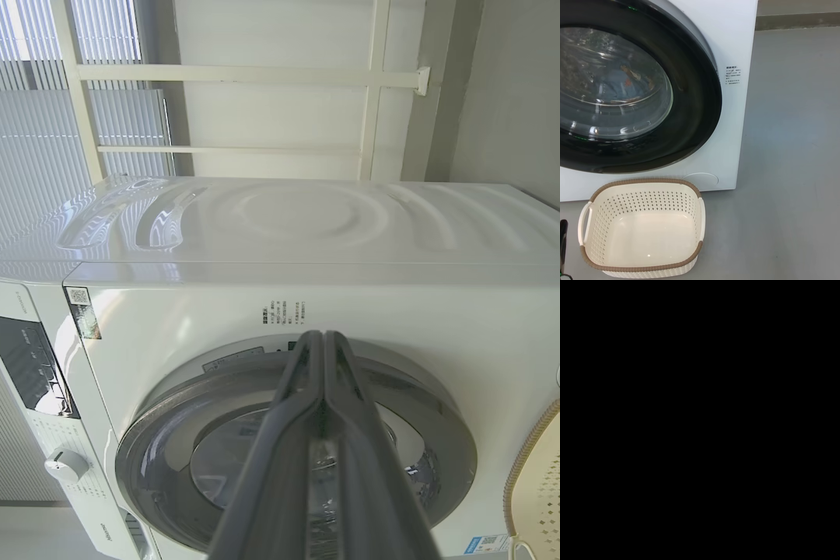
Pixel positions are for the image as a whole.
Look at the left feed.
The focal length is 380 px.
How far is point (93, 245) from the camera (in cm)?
43.6
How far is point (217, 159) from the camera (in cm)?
109.1
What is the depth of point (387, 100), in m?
1.05
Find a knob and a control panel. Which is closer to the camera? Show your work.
Knob: pixel (64, 465), depth ≈ 50.0 cm
Control panel: pixel (20, 357), depth ≈ 42.4 cm
Compare the depths: 42.4 < 50.0
Closer: control panel
